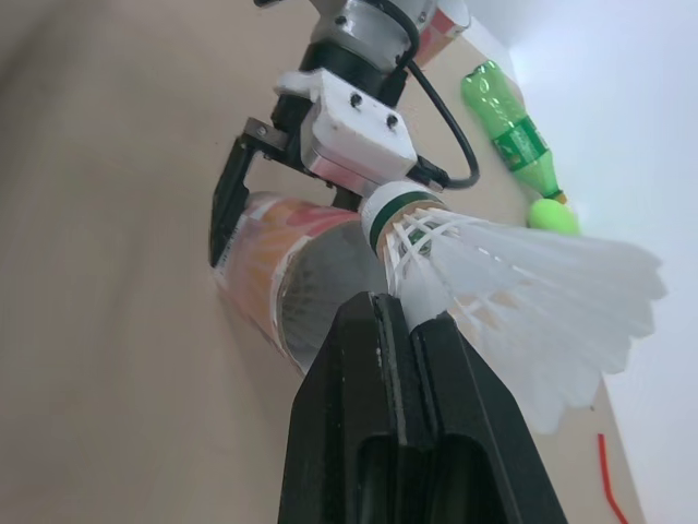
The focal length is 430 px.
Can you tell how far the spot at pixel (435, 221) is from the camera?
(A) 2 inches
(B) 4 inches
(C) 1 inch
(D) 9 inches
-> (B) 4 inches
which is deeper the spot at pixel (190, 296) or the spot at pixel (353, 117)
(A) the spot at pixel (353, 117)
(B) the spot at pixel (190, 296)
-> (B) the spot at pixel (190, 296)
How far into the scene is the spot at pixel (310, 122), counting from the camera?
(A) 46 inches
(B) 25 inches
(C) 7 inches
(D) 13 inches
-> (C) 7 inches
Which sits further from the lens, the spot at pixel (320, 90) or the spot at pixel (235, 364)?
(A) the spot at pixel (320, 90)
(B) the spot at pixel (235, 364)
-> (B) the spot at pixel (235, 364)
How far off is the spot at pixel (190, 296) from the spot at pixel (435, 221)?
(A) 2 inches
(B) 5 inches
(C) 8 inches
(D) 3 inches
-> (C) 8 inches
